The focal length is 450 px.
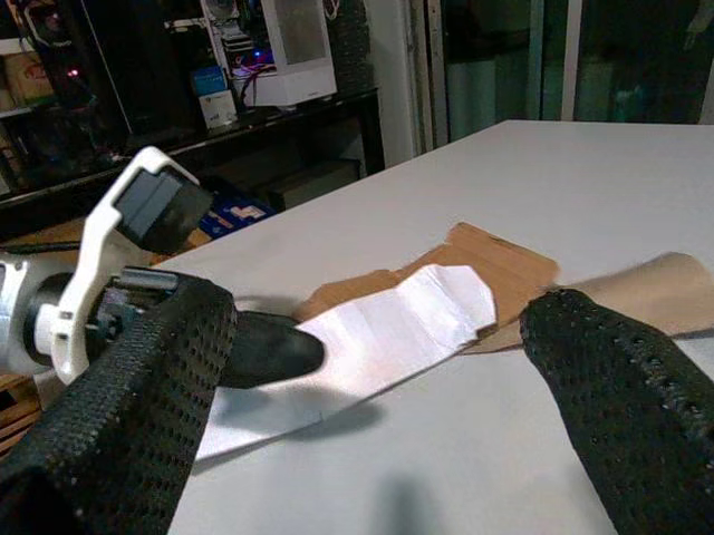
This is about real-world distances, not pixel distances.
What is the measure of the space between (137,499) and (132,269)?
161 millimetres

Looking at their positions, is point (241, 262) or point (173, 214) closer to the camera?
point (173, 214)

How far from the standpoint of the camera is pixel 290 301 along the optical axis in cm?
34.0

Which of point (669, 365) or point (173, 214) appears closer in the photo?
point (669, 365)

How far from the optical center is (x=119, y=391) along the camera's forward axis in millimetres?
61

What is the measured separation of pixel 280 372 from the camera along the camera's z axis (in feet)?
0.745

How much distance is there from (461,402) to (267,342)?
0.332ft

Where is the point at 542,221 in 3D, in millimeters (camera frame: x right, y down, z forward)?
(168, -36, 394)

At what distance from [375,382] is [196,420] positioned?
17.0 centimetres

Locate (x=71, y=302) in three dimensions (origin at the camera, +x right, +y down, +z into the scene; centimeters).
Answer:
(-12.7, 1.8, 20.2)

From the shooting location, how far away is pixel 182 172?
22.3 cm

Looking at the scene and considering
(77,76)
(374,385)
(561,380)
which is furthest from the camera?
(77,76)

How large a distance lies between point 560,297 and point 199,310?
7.2 centimetres

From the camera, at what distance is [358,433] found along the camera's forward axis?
0.705ft

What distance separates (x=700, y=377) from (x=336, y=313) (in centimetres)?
22.8

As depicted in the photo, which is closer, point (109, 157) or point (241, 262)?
point (241, 262)

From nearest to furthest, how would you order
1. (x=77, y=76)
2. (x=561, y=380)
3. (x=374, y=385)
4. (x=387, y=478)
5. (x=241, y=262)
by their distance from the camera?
(x=561, y=380)
(x=387, y=478)
(x=374, y=385)
(x=241, y=262)
(x=77, y=76)

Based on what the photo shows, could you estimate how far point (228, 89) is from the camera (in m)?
1.244

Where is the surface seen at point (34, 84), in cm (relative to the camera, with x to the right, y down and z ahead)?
(-73.6, -41.2, 103.4)

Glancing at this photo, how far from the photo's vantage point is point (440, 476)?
0.614ft

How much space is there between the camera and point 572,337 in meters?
0.083

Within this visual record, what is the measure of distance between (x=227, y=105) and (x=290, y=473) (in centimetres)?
121.9

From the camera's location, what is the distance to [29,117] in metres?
1.040
